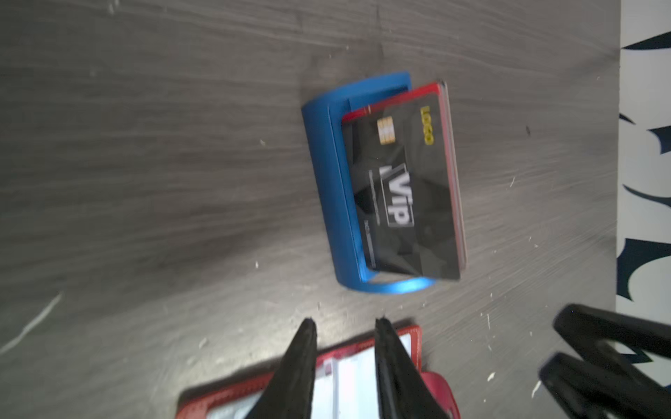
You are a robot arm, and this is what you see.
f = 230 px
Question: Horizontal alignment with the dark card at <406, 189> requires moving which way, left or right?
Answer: Right.

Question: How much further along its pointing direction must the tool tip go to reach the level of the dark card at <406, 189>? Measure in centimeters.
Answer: 4.8cm.

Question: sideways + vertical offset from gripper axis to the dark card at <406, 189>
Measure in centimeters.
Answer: Right: 3.5cm, up: 4.0cm.

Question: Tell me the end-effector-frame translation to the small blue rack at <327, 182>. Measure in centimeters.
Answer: Left: 0.6cm, up: 3.6cm, forward: 6.6cm.

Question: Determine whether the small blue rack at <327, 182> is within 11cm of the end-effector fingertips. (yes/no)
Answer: Yes.

